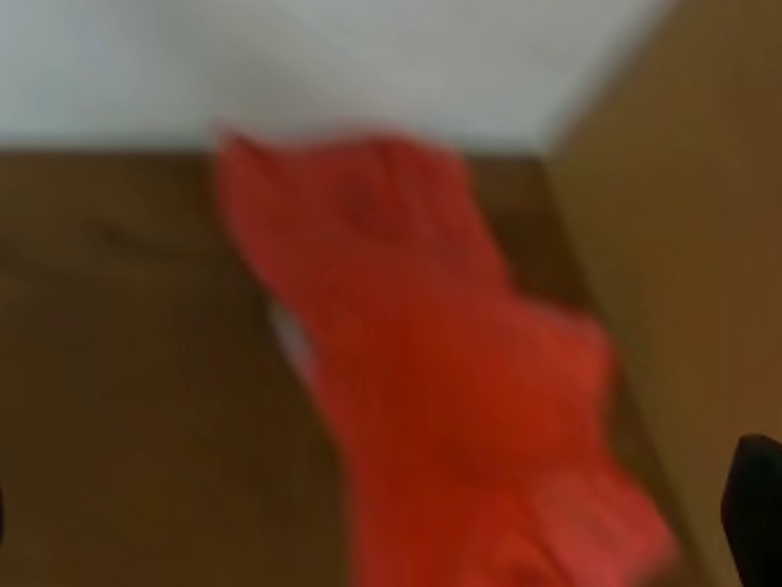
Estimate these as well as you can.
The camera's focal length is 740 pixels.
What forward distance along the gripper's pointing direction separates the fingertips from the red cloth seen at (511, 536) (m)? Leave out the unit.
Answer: 0.282
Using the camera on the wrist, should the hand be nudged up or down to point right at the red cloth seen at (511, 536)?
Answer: down
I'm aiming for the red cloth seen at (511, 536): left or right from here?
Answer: right
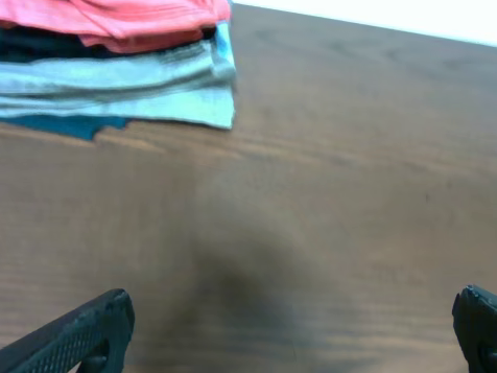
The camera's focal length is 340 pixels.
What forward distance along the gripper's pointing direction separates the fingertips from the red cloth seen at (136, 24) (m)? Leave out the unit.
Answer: 0.225
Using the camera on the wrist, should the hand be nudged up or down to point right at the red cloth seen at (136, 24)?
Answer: up
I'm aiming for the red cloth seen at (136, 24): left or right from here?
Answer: left
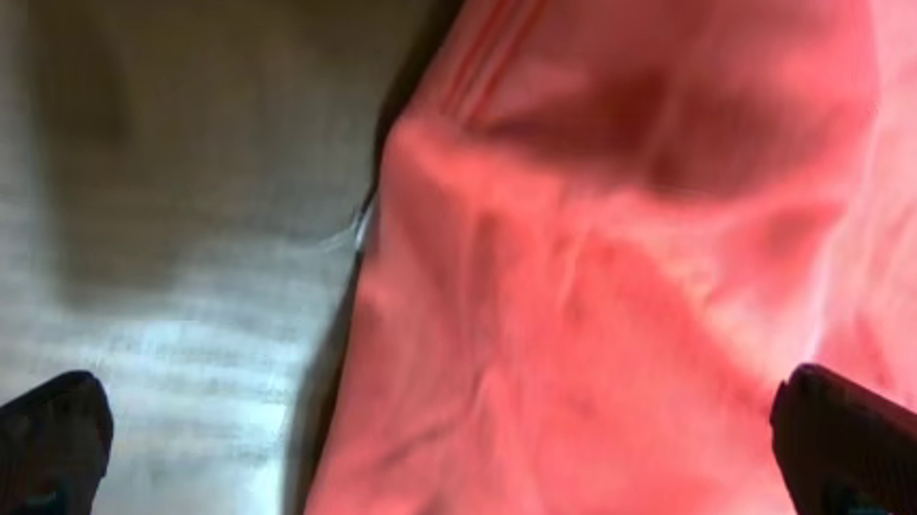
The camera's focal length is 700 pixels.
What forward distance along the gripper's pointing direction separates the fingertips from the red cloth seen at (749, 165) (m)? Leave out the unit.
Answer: 0.050
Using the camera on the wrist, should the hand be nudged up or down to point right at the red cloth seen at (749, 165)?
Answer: up
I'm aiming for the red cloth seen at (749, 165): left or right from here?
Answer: right
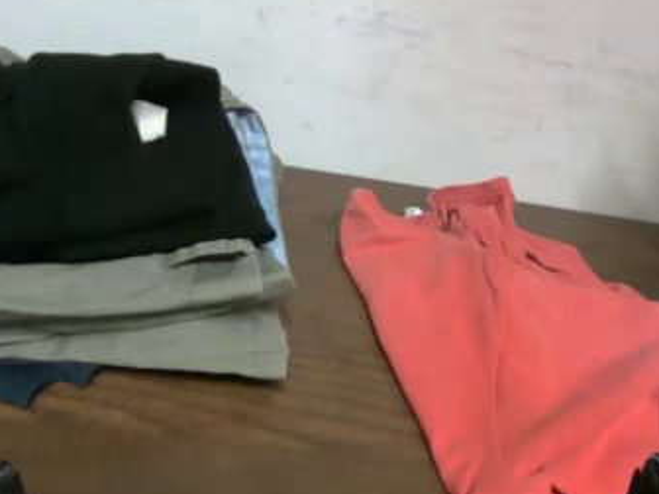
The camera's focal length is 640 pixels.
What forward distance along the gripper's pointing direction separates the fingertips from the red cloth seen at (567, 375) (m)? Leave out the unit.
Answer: 0.250
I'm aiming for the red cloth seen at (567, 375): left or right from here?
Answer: right
